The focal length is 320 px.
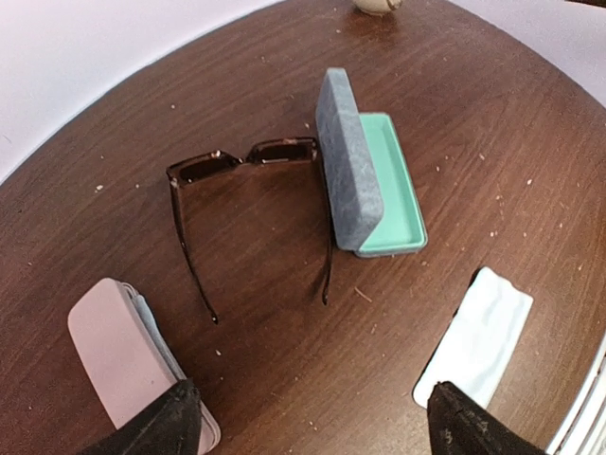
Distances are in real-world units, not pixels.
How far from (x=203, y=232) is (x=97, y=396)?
0.620 ft

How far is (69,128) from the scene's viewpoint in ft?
1.174

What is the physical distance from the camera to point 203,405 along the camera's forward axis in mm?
220

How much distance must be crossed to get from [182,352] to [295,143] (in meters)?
0.209

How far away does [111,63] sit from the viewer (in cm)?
37.9

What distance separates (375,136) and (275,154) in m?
0.112

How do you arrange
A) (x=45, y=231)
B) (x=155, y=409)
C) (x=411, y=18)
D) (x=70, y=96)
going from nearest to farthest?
(x=155, y=409) → (x=45, y=231) → (x=70, y=96) → (x=411, y=18)

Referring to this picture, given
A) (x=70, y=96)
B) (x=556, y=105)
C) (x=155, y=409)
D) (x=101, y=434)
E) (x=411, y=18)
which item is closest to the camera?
(x=155, y=409)

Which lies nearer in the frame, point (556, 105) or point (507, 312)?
point (507, 312)

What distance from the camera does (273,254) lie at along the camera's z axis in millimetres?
280

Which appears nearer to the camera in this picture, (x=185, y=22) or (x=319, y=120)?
(x=319, y=120)

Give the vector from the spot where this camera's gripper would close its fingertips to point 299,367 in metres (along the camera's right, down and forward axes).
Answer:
(-0.011, 0.051, 0.147)

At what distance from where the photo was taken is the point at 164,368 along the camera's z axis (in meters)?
0.206

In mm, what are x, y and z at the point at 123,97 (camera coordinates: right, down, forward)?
(-273, -203, 378)

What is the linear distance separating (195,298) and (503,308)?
0.280 metres

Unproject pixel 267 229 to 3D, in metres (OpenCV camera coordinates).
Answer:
(-0.040, -0.006, 0.290)

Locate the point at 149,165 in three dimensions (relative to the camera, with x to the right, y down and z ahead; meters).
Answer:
(-0.183, -0.081, 0.322)

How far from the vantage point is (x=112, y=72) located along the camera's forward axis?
1.279 ft

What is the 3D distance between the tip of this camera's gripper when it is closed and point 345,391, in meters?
0.157

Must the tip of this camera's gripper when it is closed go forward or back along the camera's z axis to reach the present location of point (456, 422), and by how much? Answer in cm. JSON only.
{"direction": "back", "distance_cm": 2.1}

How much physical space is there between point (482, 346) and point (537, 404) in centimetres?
8.8

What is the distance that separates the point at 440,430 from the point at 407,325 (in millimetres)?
178

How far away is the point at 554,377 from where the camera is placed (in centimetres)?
22.7

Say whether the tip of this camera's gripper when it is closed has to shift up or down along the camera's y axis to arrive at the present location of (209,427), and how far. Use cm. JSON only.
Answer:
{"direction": "down", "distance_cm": 9.0}

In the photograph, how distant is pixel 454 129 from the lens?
346mm

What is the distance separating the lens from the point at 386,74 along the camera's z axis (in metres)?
0.386
